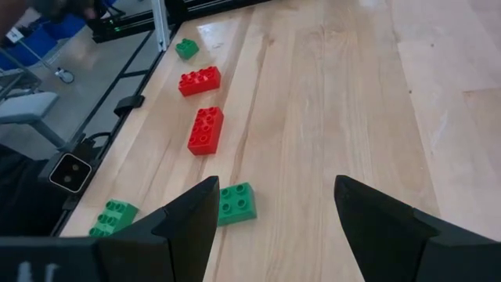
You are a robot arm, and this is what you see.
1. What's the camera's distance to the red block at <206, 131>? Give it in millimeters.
Depth: 316 mm.
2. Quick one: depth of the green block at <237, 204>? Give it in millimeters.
I'd estimate 242 mm.
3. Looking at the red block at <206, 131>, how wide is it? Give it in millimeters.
Probably around 35 mm.
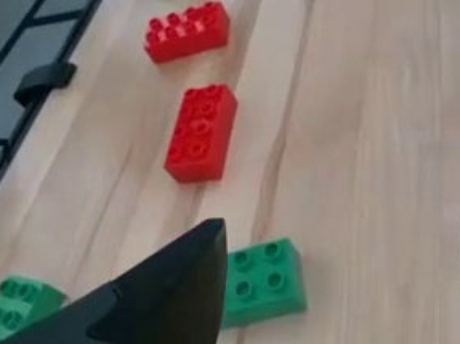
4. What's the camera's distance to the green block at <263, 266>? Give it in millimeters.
Depth: 251 mm.
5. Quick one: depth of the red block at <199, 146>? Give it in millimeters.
I'd estimate 314 mm.
